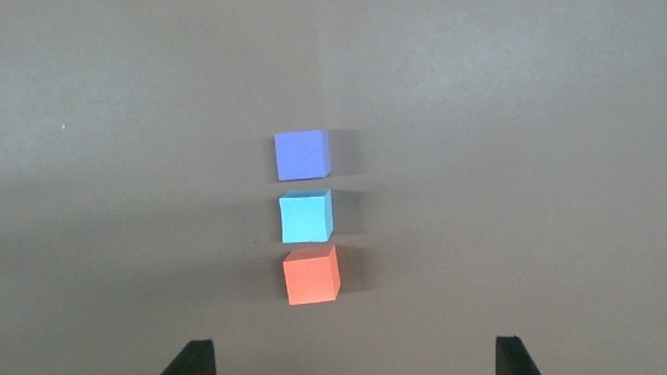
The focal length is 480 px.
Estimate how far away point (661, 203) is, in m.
0.661
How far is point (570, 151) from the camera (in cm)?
65.5
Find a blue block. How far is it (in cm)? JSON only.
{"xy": [301, 151], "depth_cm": 59.9}
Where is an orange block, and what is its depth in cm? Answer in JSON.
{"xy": [312, 274], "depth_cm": 62.6}
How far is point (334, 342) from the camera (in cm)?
69.9
